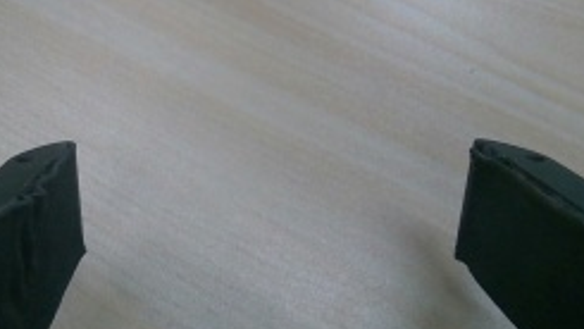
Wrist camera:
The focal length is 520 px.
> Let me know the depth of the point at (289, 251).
115 mm
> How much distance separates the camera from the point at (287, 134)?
128 mm
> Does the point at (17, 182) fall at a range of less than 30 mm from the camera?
nope
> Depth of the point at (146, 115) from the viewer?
128 mm
